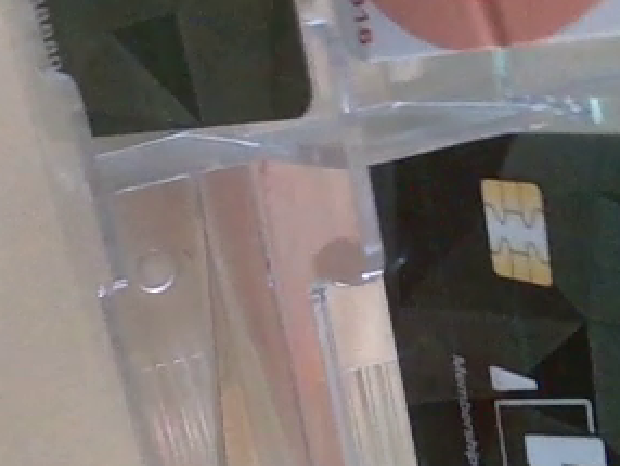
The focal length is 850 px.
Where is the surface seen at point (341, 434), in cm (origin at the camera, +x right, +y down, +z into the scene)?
(0.5, 3.5, 15.0)

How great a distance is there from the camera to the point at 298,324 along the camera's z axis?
0.142 metres

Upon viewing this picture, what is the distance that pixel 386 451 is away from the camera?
153 mm

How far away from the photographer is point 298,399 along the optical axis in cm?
14.5

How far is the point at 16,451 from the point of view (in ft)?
0.430

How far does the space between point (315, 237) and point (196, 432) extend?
38 millimetres

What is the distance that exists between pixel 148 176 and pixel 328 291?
3.6 cm

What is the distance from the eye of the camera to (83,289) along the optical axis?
12.9cm

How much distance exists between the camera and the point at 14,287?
0.413 feet

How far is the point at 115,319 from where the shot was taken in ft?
0.431

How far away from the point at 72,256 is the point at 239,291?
2.7cm

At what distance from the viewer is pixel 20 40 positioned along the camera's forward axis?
12.0 centimetres

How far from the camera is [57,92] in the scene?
4.82 inches

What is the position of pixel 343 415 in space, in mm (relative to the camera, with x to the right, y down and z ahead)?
(6, 32, 150)

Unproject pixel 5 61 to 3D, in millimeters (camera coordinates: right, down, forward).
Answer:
(-44, -25, 120)
